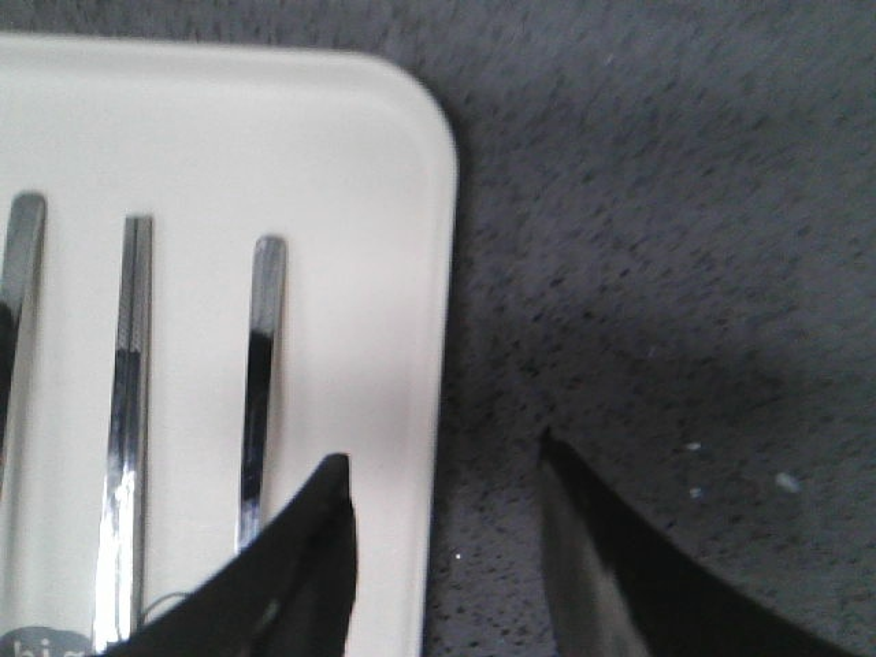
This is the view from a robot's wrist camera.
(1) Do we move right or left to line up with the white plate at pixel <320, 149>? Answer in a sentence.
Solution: The white plate at pixel <320, 149> is positioned to the gripper's left.
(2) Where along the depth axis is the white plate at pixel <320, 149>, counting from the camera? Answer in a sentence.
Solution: The white plate at pixel <320, 149> lies at roughly 8.3 inches from the camera.
